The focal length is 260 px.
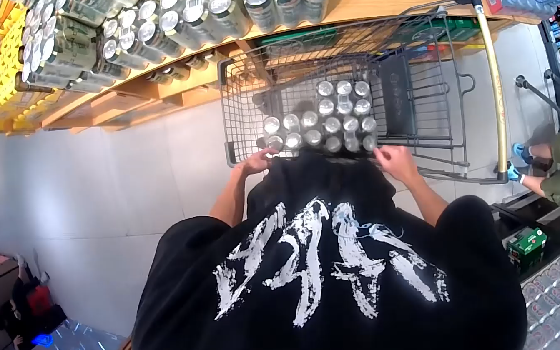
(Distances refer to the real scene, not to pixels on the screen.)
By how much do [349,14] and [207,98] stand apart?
0.929 meters

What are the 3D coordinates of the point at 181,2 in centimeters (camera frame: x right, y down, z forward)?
(-24.6, -40.9, 47.8)

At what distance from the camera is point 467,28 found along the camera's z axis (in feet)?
2.260

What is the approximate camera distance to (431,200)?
516 millimetres

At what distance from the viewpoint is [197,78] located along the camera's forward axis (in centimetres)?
100.8

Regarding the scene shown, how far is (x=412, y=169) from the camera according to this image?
0.596 m

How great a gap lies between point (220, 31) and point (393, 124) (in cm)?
62.2

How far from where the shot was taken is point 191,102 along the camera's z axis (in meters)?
1.334

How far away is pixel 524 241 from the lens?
820mm

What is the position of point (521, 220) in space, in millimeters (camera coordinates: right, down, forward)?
(1439, 312, 998)

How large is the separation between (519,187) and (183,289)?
2.049 m

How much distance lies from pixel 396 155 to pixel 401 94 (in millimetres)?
260

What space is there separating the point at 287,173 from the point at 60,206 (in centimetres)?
319.2

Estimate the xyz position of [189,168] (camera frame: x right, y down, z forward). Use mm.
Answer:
(-497, -28, 1346)

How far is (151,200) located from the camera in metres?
1.494

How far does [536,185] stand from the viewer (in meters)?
0.887

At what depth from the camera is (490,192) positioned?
1.313 m
